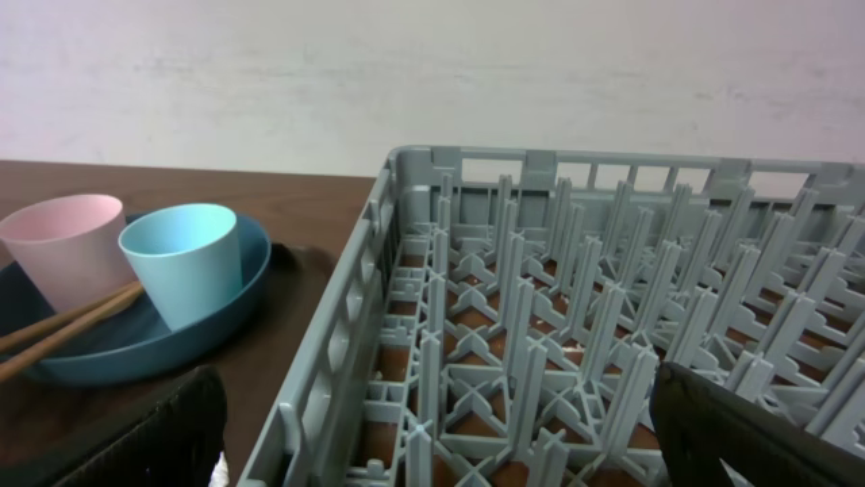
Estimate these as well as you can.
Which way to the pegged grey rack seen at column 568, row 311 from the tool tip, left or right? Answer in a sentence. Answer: I'm going with right.
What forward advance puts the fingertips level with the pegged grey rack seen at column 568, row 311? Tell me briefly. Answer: 219 mm.
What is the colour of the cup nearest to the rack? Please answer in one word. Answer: Blue
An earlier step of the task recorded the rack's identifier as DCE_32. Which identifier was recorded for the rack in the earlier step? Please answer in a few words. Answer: The identifier DCE_32.
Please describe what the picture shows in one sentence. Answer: A grey pegged rack stands on a brown wooden surface beside a dark blue dish holding two cups and a pair of wooden sticks, with dark gripper fingers visible at the lower edge.
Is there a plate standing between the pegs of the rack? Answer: No, there is no plate between the pegs of the rack.
